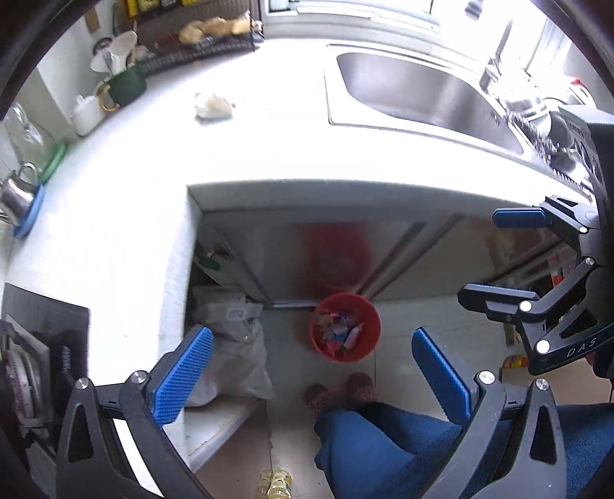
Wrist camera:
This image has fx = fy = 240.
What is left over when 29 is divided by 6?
Dividing 29 by 6 leaves a remainder of 5.
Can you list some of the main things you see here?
Sink, white counter, red bin, plastic bag, dishes
is the camera less than 20 inches away from point <206, 205>
Answer in JSON.
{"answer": true}
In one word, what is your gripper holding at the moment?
Nothing
For point <191, 238> and the point seen at <276, 253>, whose distance to the camera is larger? Answer in JSON.
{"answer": "point seen at <276, 253>"}
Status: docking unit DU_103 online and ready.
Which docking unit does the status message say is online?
DU_103
From the camera, how far is the steel sink seen at <422, 91> in inches? Round it. Answer in JSON.
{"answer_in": 18}
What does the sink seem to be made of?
The sink seems to be made of stainless steel.
